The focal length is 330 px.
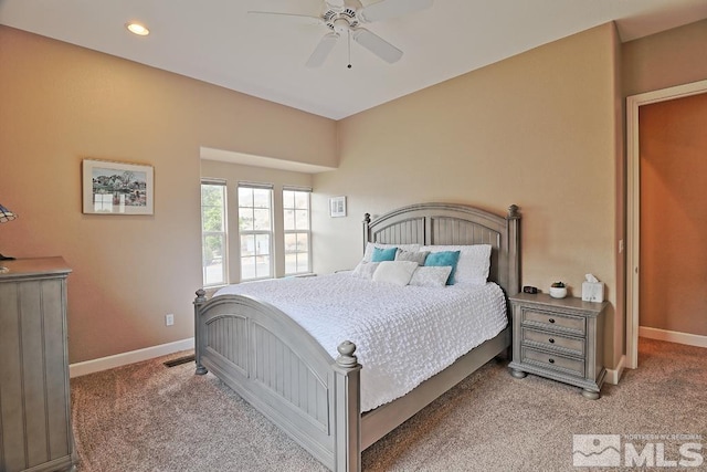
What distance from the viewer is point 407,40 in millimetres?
2936

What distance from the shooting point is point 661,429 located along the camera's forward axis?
2158 millimetres

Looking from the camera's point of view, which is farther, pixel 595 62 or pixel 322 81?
pixel 322 81

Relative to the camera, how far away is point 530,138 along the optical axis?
3.22 m

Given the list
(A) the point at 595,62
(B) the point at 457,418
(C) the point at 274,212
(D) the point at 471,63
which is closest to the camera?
(B) the point at 457,418

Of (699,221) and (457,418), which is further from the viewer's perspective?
(699,221)

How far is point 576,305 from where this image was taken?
2.70 m

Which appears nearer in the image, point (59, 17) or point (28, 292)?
point (28, 292)

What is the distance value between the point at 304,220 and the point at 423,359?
3800 mm

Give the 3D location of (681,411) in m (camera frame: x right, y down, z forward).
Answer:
(2.30, 1.23, 2.35)

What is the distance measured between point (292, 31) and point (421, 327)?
101 inches

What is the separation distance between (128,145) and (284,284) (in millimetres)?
2082

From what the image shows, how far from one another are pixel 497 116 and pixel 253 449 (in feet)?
11.7

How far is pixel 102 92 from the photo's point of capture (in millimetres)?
3139

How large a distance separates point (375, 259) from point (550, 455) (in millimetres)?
2377

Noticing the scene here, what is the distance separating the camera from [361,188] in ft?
15.9

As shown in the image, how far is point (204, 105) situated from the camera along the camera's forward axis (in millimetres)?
3779

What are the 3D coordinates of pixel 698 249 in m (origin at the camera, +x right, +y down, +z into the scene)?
(3.74, 0.14, 3.62)

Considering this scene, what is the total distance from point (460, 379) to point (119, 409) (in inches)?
101

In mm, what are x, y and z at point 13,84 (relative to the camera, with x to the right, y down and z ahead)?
(-2792, -1244, 2750)

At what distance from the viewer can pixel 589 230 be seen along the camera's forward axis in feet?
9.50

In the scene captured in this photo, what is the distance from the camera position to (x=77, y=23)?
2680mm

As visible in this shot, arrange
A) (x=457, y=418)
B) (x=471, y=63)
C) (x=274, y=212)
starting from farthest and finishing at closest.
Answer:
(x=274, y=212), (x=471, y=63), (x=457, y=418)
